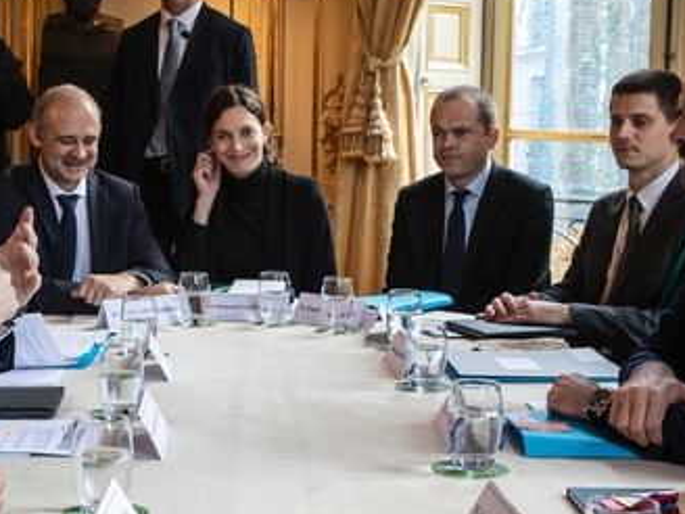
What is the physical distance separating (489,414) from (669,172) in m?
2.15

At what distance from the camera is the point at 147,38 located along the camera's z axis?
5.22m

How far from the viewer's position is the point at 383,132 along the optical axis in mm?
5757

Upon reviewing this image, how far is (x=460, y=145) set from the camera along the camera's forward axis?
4351 mm

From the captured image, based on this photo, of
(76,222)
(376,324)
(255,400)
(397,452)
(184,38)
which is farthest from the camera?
(184,38)

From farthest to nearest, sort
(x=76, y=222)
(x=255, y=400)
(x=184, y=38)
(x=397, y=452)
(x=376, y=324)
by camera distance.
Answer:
(x=184, y=38) → (x=76, y=222) → (x=376, y=324) → (x=255, y=400) → (x=397, y=452)

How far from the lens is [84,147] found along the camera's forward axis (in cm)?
408

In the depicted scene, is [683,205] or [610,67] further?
[610,67]

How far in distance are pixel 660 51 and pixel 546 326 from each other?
2.69m

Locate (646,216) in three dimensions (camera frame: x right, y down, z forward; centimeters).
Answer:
(88, -12, 377)

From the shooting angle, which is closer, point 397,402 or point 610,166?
point 397,402

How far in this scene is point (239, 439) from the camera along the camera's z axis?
6.74ft

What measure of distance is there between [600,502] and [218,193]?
10.7 ft

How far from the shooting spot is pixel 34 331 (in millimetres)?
2697

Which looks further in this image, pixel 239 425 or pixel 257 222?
pixel 257 222

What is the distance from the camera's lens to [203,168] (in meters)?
4.43

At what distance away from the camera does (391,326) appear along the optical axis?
3018 mm

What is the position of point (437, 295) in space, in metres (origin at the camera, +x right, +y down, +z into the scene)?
(0.28, 0.11, 3.78)

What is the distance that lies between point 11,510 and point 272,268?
2.81 metres

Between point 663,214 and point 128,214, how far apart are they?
1688 millimetres

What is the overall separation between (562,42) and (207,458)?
433cm

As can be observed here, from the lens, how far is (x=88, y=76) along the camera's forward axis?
568cm

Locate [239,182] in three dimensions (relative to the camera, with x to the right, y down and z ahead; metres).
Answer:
(-0.36, -0.26, 4.46)
